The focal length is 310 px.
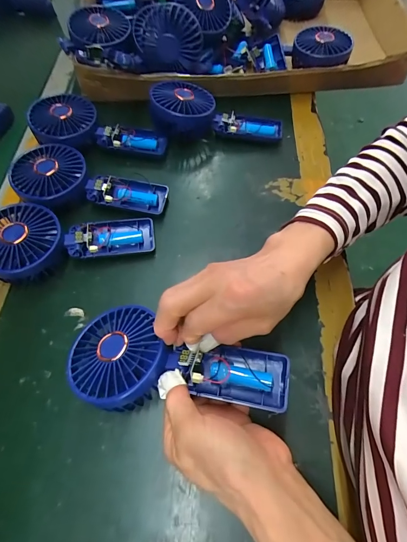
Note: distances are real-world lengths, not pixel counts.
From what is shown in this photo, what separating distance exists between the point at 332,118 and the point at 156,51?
1252mm

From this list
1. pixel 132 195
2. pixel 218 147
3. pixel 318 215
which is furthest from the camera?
pixel 218 147

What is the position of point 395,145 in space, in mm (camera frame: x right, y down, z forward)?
(178, -116, 288)

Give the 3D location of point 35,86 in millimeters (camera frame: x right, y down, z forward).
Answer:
(-406, -447, 752)

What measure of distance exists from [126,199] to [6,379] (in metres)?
0.23

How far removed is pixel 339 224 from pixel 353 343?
0.353 feet

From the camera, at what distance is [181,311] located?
222 mm

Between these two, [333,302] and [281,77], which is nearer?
[333,302]

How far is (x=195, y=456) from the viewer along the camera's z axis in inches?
7.42

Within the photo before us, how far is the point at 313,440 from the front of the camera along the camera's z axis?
268 mm

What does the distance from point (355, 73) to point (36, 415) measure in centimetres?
57.7

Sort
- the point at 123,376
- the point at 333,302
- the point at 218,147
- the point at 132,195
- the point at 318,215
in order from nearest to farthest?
1. the point at 123,376
2. the point at 318,215
3. the point at 333,302
4. the point at 132,195
5. the point at 218,147

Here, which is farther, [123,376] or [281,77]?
[281,77]

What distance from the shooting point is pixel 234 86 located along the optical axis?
0.46m

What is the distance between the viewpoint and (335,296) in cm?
32.6

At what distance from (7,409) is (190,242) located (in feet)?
0.80

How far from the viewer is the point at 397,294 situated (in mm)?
212

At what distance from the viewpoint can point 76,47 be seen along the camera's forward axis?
45.2cm

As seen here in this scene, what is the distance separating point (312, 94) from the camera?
479 mm

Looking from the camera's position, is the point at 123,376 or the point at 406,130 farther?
the point at 406,130

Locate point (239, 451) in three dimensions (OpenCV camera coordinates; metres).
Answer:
(0.021, 0.106, 0.183)

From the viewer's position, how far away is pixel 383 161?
0.29 meters

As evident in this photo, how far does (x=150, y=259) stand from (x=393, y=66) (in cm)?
44.7
